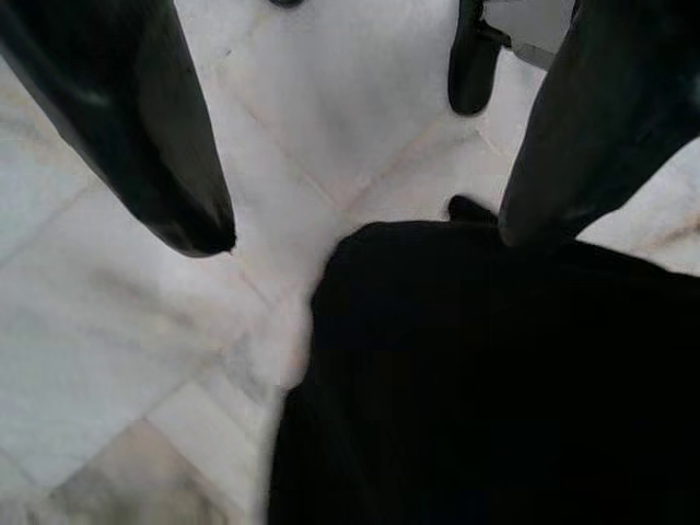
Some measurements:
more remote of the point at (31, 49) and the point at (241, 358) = The point at (241, 358)
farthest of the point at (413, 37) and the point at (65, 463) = The point at (65, 463)
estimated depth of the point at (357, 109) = 62.6 cm
